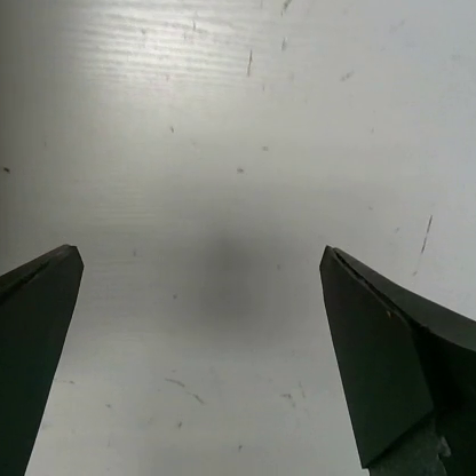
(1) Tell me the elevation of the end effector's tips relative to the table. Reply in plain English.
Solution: The fingertips are 156 mm off the table.
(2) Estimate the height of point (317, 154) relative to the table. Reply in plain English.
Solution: Point (317, 154) is 0 mm above the table.
